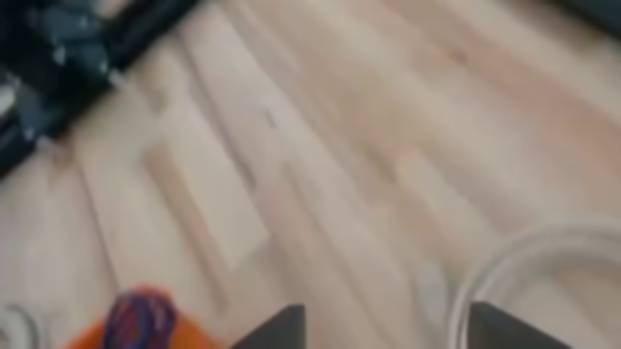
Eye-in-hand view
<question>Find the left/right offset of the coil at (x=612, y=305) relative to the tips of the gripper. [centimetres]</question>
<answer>right 12.6 cm</answer>
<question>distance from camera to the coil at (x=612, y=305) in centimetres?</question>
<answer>24.0 cm</answer>
